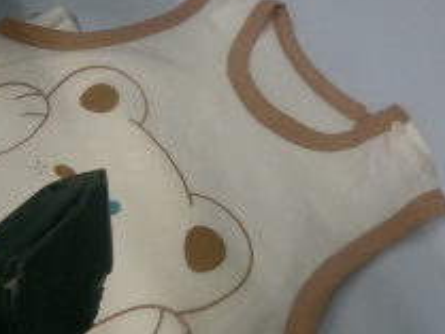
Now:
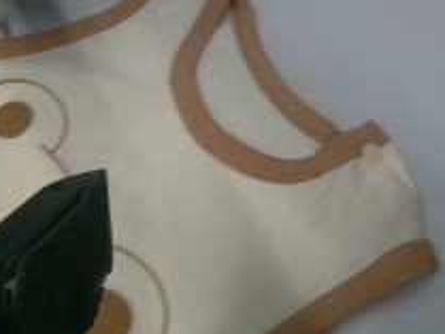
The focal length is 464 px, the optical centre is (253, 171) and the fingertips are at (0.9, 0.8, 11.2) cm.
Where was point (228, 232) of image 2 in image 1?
[289, 187]
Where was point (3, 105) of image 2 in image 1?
[91, 86]
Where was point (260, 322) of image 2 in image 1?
[323, 250]
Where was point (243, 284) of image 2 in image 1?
[306, 223]
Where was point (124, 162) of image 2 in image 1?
[198, 134]
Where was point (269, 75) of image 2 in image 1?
[309, 69]
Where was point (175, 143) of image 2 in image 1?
[238, 120]
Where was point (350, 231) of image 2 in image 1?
[385, 184]
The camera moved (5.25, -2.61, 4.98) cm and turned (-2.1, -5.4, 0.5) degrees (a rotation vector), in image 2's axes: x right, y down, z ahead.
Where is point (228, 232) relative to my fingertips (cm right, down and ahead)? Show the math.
Same point in image 1: (289, 187)
Lens distortion: small
Corrected for the turn = (289, 187) rotated by (2.1, 5.4, -0.5) degrees = (333, 170)
Disparity in x = 333 - 228 = 105 px
Pixels from centre = 333 - 253 = 80 px
Depth = (focal length * move right - pixels from centre * move ahead) / disparity = (464 * 5.25 - 80 * 4.98) / 105 = (2436 - 398.4) / 105 = 2037.6 / 105 = 19.4 cm
Right of the camera = (x - centre x) * depth / focal length = (228 - 253) * 19.4 / 464 = -1.0 cm
Down from the camera = (y - centre y) * depth / focal length = (232 - 171) * 19.4 / 464 = 2.6 cm
From the fingertips = (right, down, depth) - fingertips = (-1.0, 2.6, 19.4) - (0.9, 0.8, 11.2) = (-1.9, 1.8, 8.2) cm
Between the fingers? no
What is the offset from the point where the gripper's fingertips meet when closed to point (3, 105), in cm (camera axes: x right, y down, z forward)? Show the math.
Same point in image 1: (91, 86)
Lens distortion: small
Corrected for the turn = (91, 86) rotated by (2.1, 5.4, -0.5) degrees = (137, 72)
Disparity in x = 137 - 3 = 134 px
Pixels from centre = 137 - 253 = -116 px
Depth = (focal length * move right - pixels from centre * move ahead) / disparity = (464 * 5.25 - (-116) * 4.98) / 134 = (2436 - (-577.68)) / 134 = 3013.68 / 134 = 22.5 cm
Right of the camera = (x - centre x) * depth / focal length = (3 - 253) * 22.5 / 464 = -12.1 cm
Down from the camera = (y - centre y) * depth / focal length = (105 - 171) * 22.5 / 464 = -3.2 cm
From the fingertips = (right, down, depth) - fingertips = (-12.1, -3.2, 22.5) - (0.9, 0.8, 11.2) = (-13.0, -4.0, 11.3) cm
Between the fingers? no
